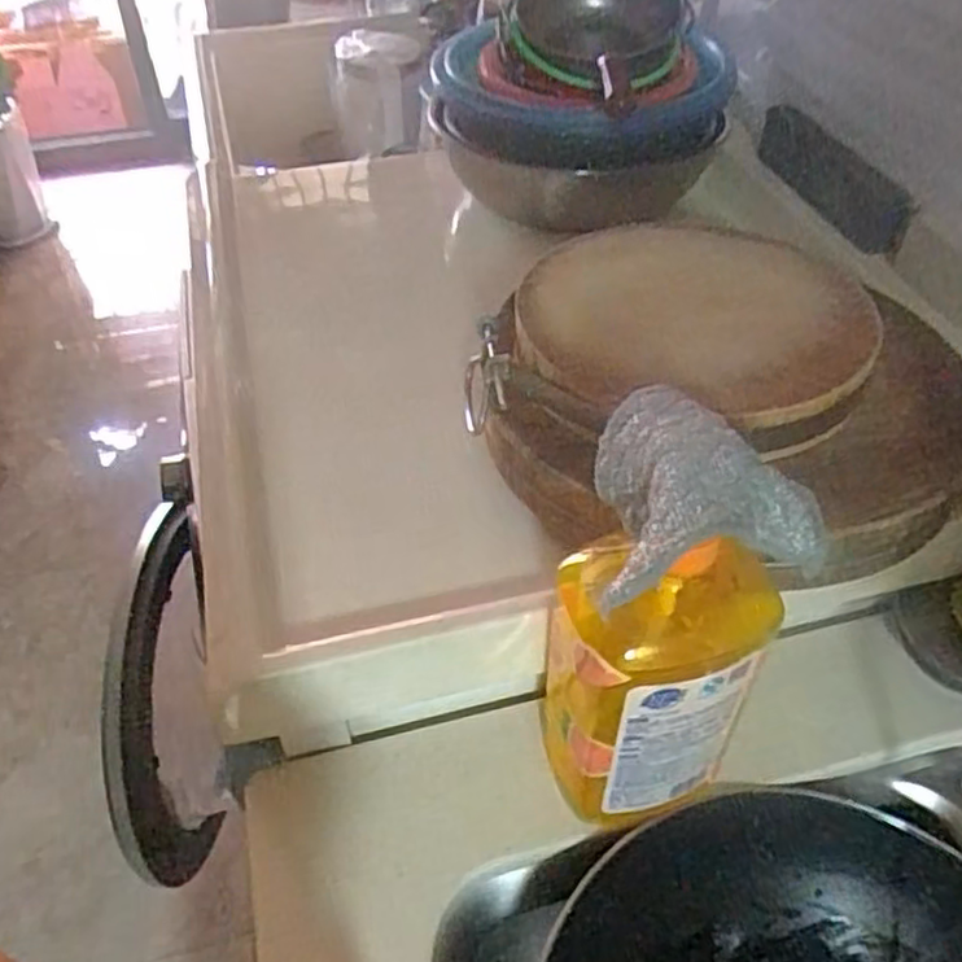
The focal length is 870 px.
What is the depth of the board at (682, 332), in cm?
61.3
